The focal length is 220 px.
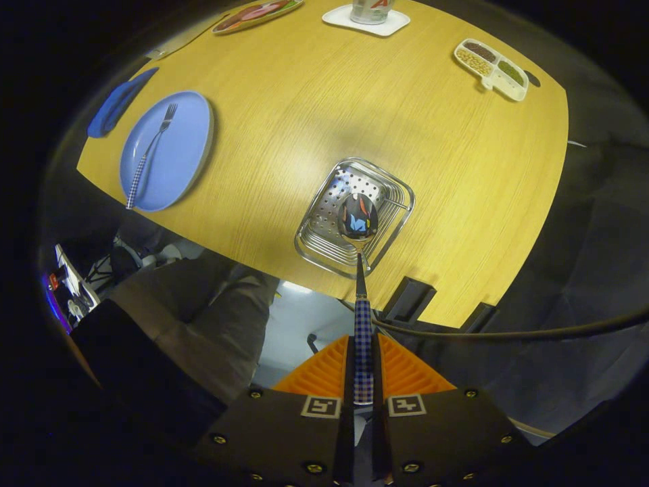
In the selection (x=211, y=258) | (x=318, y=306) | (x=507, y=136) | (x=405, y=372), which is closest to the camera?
(x=405, y=372)

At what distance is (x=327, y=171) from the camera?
0.264m

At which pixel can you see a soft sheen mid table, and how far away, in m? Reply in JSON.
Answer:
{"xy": [305, 101], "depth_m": 0.234}

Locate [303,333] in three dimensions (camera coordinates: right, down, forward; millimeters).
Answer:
(-142, 610, 1222)

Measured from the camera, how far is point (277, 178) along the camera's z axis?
26.9 centimetres

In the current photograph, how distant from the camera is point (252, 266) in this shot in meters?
0.308

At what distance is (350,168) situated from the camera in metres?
0.251

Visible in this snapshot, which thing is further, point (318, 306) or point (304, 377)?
point (318, 306)

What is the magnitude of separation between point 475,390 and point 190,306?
0.555 metres

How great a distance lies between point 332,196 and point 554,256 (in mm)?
640

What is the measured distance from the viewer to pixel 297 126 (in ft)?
0.807

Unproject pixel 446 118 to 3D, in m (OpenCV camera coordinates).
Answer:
(0.156, -0.204, 0.225)

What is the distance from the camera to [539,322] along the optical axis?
0.423 meters

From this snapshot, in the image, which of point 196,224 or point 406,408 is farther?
point 196,224

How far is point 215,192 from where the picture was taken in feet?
0.902

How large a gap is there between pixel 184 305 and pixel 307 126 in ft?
1.570

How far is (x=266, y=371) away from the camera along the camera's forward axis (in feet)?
4.482

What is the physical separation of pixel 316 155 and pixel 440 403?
0.287m
